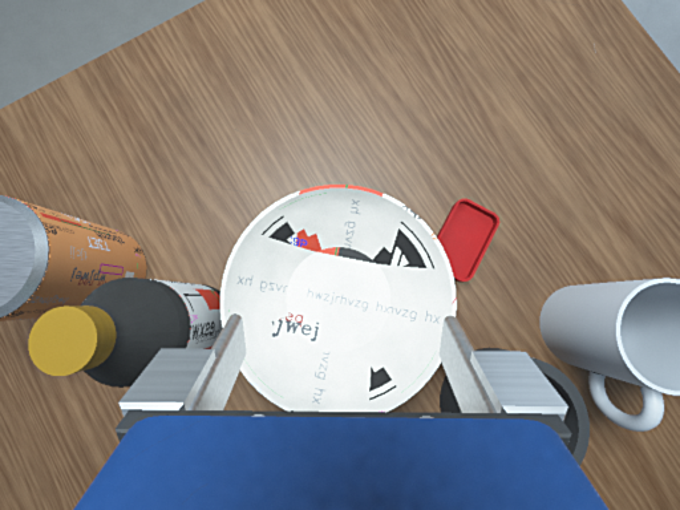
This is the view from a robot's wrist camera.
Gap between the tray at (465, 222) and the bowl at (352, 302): 0.024 metres
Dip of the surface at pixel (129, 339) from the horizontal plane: 59°
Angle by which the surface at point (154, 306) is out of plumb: 31°
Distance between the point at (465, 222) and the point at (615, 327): 0.132 metres
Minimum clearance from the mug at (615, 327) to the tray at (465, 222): 0.068 metres
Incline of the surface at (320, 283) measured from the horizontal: 0°
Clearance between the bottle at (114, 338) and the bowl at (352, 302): 0.008 metres
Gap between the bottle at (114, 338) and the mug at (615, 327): 0.263 metres
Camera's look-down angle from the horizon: 83°
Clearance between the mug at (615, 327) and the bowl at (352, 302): 0.090 metres
